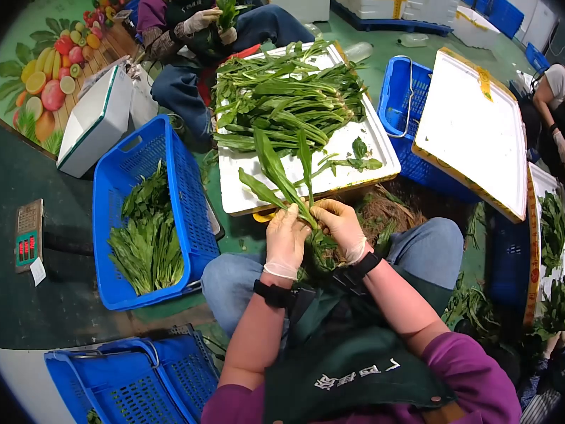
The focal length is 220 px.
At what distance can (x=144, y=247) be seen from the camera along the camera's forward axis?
59.4 centimetres

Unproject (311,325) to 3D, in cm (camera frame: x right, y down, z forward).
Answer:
(6.4, 25.6, 43.8)

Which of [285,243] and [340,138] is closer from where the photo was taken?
[285,243]

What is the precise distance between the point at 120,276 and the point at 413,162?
1.121 meters

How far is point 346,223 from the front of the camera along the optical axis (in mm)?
381

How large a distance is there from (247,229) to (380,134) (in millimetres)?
620

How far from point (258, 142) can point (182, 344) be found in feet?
2.436

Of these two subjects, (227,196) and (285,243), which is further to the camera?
(227,196)

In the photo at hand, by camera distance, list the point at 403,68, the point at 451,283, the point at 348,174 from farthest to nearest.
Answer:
the point at 403,68
the point at 348,174
the point at 451,283

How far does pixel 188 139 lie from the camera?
1075 millimetres

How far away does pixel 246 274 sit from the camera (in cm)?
41.0

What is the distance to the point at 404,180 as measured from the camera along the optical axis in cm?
78.4

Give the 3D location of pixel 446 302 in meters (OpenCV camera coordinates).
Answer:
(0.369, 0.208, 0.355)

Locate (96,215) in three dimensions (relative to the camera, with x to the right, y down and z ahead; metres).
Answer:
(-0.702, 0.019, 0.595)

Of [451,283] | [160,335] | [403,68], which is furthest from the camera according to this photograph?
[160,335]

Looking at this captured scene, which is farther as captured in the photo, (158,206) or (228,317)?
(158,206)

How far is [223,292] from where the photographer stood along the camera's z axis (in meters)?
0.377

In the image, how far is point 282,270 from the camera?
1.170 ft

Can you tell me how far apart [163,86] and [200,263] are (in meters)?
0.600

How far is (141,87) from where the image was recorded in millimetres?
967

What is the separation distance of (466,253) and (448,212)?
211 millimetres

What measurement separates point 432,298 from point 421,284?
4.7 cm

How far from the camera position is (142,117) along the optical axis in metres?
0.937
